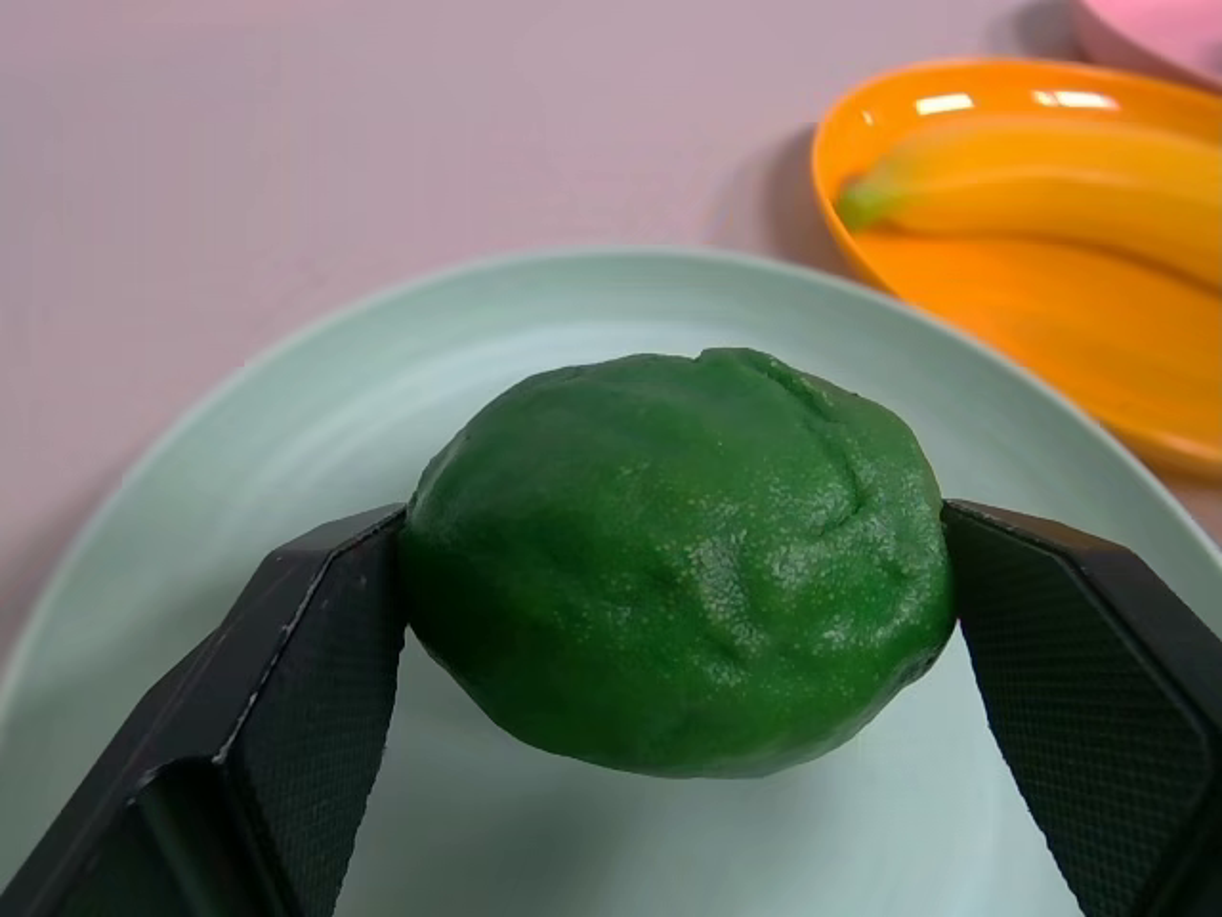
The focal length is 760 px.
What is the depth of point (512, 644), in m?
0.08
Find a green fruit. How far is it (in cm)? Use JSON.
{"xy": [676, 568], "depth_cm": 7.5}
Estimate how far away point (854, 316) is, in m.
0.17
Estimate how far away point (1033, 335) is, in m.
0.20
